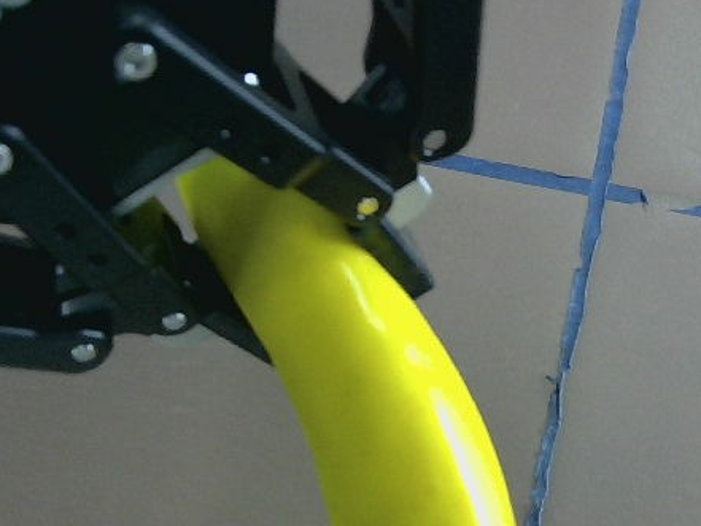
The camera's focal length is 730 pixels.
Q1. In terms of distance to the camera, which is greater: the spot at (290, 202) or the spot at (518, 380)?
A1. Looking at the spot at (290, 202) and the spot at (518, 380), the one further back is the spot at (518, 380).

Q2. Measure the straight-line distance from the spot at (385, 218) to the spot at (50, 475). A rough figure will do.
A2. The direct distance between the spot at (385, 218) and the spot at (50, 475) works out to 308 mm.

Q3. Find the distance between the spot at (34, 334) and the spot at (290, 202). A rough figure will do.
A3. The actual distance between the spot at (34, 334) and the spot at (290, 202) is close to 49 mm.

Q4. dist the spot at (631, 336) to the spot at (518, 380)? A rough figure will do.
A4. The Euclidean distance from the spot at (631, 336) to the spot at (518, 380) measures 61 mm.

